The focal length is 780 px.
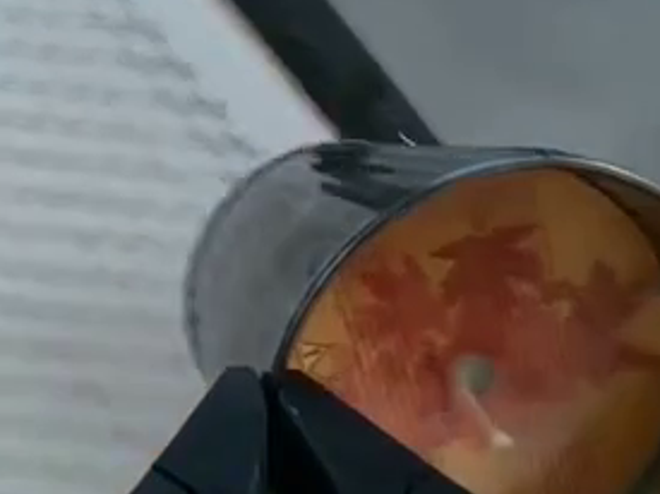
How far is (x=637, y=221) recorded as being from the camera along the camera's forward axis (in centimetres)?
14.0

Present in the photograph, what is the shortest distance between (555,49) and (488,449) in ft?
3.735

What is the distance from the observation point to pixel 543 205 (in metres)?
0.138

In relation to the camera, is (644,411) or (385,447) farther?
(644,411)

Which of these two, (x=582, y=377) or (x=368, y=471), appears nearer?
(x=368, y=471)

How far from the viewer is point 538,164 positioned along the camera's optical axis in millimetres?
120

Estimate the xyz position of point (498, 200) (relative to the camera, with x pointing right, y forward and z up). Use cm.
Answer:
(2.7, 13.6, 0.8)

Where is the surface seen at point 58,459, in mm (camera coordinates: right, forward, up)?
(-76, 208, -60)

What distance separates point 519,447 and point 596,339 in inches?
0.93

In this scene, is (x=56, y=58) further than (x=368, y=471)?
Yes

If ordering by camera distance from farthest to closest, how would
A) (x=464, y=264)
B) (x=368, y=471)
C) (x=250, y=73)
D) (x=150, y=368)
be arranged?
(x=250, y=73) → (x=150, y=368) → (x=464, y=264) → (x=368, y=471)

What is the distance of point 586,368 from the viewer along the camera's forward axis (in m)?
0.148

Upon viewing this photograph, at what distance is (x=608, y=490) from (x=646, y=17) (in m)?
1.234

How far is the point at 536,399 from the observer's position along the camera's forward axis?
0.147 m

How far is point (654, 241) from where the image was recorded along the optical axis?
0.463 feet

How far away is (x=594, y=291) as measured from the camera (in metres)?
0.144

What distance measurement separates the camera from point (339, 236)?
4.30 inches

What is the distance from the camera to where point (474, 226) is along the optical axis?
137 mm

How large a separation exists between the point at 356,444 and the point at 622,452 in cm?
8.7

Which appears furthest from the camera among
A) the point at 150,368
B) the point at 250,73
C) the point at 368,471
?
the point at 250,73

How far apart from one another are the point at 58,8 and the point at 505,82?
1.007 m

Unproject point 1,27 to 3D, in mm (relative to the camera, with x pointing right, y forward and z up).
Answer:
(-99, 224, 67)

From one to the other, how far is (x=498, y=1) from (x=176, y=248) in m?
1.068
